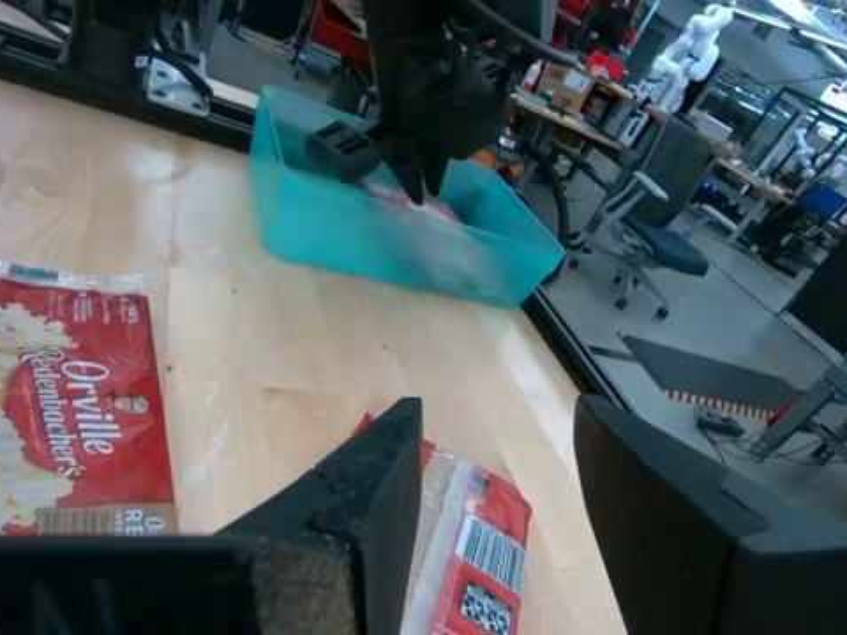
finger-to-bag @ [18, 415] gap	0.20 m
